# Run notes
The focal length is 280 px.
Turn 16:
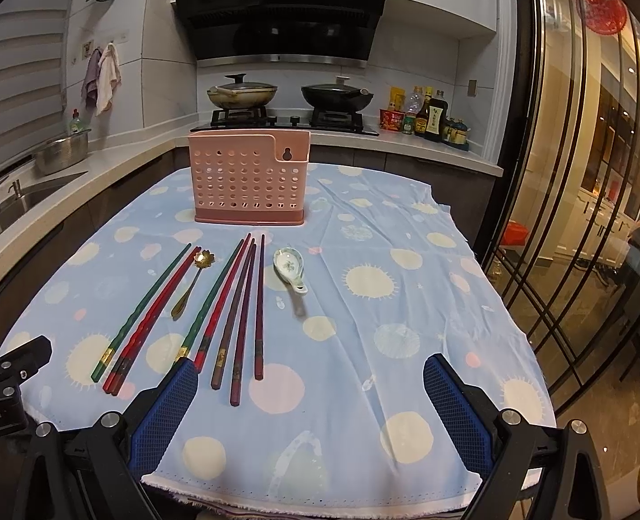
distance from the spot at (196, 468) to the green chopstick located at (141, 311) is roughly 18.8 centimeters
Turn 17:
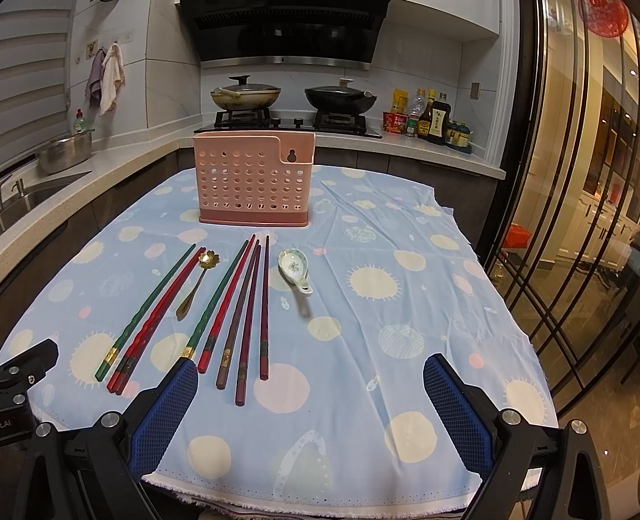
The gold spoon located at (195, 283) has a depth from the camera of 31.3 centimeters.
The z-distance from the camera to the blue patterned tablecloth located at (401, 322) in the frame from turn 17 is 29.1 centimeters.
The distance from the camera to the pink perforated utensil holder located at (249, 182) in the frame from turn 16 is 40.6 centimeters.
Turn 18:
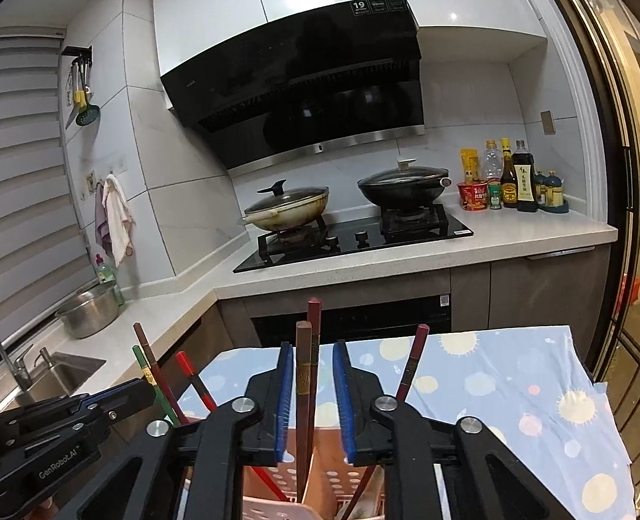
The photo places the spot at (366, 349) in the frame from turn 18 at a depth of 45.0 centimeters.
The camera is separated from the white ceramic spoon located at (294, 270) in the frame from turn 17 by 34.8 centimeters.
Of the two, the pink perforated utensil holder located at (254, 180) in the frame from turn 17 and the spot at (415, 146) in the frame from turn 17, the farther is the spot at (415, 146) in the frame from turn 17.
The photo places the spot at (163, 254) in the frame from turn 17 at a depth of 35.5 centimeters.
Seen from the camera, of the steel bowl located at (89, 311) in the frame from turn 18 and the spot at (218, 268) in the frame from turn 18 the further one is the spot at (218, 268) in the frame from turn 18.
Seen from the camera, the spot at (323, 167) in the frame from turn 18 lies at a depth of 120.3 centimeters.
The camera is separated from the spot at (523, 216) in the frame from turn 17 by 131.0 centimeters.
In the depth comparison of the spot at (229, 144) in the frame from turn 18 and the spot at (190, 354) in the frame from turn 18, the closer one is the spot at (190, 354) in the frame from turn 18.
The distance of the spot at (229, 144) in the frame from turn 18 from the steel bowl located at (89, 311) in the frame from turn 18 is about 86.9 centimeters.
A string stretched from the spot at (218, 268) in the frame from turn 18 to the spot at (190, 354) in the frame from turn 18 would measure 40.7 centimeters.
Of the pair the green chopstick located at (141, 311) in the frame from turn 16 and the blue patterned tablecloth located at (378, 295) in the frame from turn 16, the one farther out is the blue patterned tablecloth.
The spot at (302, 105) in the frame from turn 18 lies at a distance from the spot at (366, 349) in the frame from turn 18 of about 94.0 centimeters.
